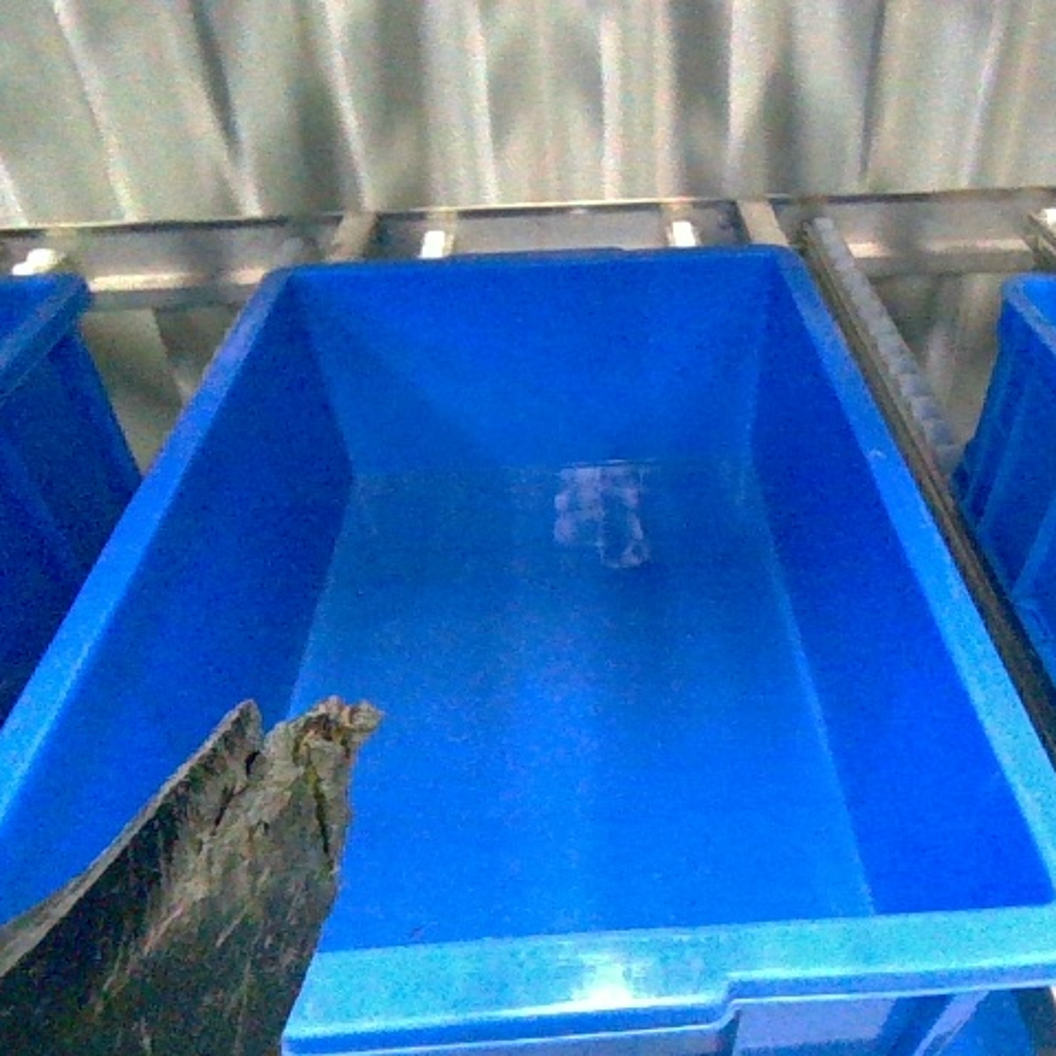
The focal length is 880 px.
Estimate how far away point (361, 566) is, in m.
0.63
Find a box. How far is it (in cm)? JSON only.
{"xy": [608, 969], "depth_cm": 23.4}
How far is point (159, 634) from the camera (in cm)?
37.7
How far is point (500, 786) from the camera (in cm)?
48.9
